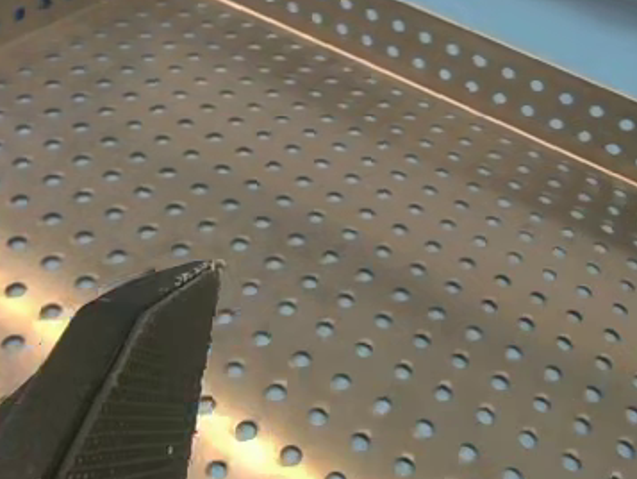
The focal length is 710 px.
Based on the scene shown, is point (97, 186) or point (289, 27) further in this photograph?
point (289, 27)

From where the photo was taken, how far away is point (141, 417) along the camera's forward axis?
76mm

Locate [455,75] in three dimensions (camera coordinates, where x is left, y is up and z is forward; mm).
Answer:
(-69, 82, 348)

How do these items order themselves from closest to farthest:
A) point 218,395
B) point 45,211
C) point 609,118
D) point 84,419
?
1. point 84,419
2. point 218,395
3. point 45,211
4. point 609,118

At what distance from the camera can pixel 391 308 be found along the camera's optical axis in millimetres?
262

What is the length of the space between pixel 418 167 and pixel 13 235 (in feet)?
0.549

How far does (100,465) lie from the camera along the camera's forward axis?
0.222 feet

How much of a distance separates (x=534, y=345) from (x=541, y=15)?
267mm

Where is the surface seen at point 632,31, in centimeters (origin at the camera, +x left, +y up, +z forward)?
(-20.8, 13.8, 44.6)

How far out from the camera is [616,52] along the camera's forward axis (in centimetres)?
42.4

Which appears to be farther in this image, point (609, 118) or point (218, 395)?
point (609, 118)

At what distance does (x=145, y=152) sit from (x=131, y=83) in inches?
1.95

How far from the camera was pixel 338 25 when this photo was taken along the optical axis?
0.364 metres

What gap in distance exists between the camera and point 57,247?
0.261m

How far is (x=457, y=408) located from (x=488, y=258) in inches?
2.88

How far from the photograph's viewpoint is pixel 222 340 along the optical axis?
24.3 centimetres

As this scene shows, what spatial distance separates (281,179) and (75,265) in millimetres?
90

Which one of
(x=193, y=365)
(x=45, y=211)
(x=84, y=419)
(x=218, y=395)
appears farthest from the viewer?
(x=45, y=211)

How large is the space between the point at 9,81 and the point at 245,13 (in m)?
0.126

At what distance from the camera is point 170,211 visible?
0.284 m

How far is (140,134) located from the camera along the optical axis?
310 mm

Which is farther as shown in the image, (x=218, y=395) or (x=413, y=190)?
(x=413, y=190)

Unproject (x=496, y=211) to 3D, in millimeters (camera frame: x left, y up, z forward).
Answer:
(-79, 12, 306)
